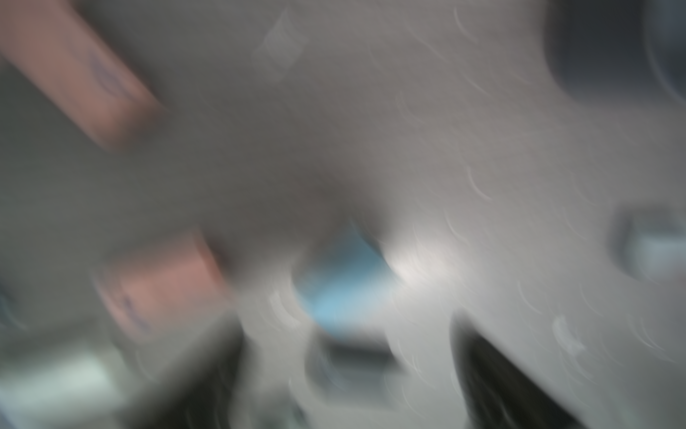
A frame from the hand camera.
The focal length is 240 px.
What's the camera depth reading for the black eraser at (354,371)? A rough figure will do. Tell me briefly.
5 inches.
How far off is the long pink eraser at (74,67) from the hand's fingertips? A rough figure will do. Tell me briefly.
approx 5 inches
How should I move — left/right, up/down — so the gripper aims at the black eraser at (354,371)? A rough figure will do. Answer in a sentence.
Slide 0 inches to the right and 2 inches down.
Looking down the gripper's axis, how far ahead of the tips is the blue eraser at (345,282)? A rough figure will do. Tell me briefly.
About 1 inch, forward only.
